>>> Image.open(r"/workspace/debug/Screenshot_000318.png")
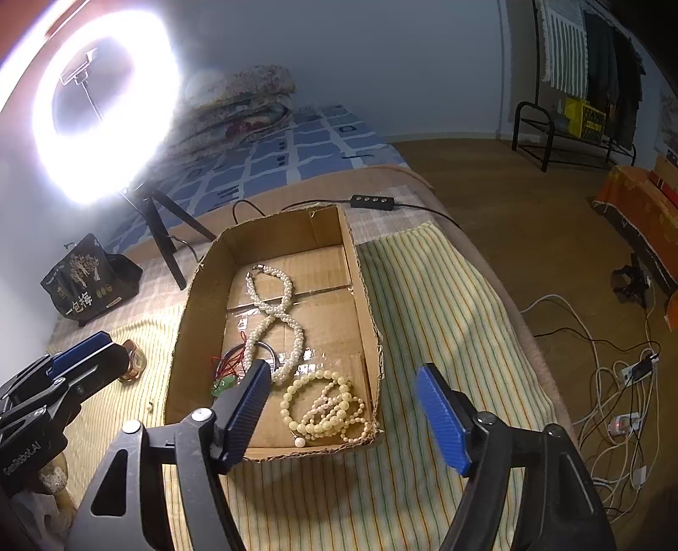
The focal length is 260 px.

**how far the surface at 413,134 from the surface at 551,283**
about 130.6 centimetres

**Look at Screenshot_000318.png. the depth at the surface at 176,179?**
about 81.7 centimetres

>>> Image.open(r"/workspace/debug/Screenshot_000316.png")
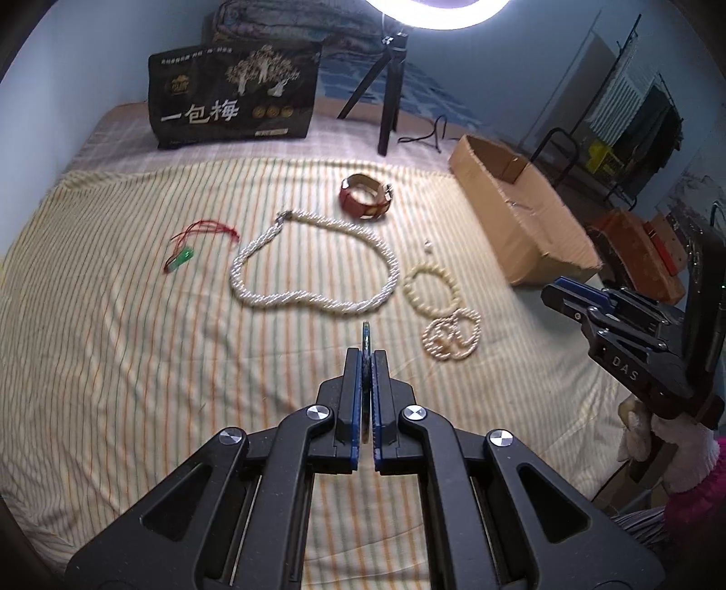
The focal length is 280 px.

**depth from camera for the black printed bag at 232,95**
about 27.8 centimetres

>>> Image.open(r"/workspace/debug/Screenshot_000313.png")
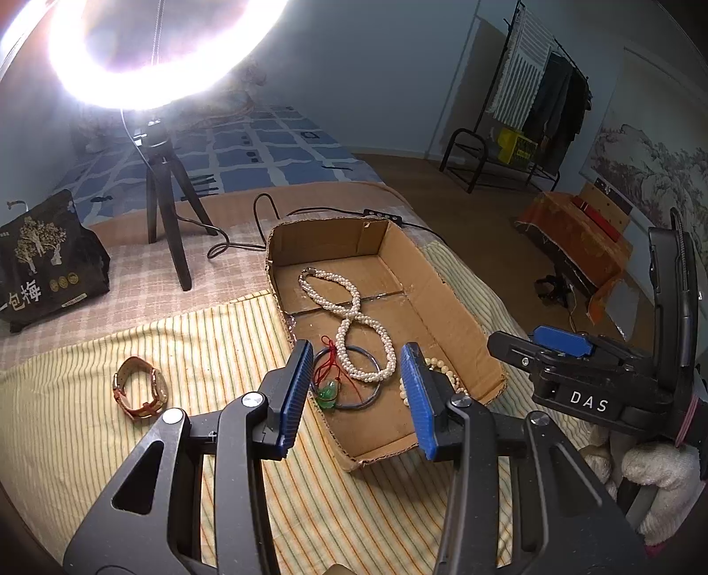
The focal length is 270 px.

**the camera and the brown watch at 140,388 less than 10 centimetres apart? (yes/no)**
no

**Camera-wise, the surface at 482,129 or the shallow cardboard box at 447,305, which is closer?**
the shallow cardboard box at 447,305

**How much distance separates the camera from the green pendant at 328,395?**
about 23.1 centimetres

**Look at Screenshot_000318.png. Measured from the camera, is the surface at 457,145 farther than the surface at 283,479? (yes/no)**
yes

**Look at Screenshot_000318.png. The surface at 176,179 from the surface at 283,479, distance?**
about 107.7 centimetres

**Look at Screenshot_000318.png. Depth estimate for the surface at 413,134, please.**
about 143.5 centimetres

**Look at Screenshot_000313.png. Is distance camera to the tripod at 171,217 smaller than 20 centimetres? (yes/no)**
no

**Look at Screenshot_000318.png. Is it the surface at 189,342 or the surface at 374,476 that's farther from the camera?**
the surface at 189,342

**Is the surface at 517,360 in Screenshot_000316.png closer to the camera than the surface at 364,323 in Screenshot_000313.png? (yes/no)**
yes

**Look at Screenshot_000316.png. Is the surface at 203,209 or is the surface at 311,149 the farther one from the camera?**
the surface at 311,149

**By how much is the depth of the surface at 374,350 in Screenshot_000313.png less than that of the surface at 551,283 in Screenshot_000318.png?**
35.4 centimetres

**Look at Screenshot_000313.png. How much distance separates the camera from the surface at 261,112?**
about 105.9 centimetres

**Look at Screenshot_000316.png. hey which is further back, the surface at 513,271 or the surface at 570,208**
the surface at 570,208

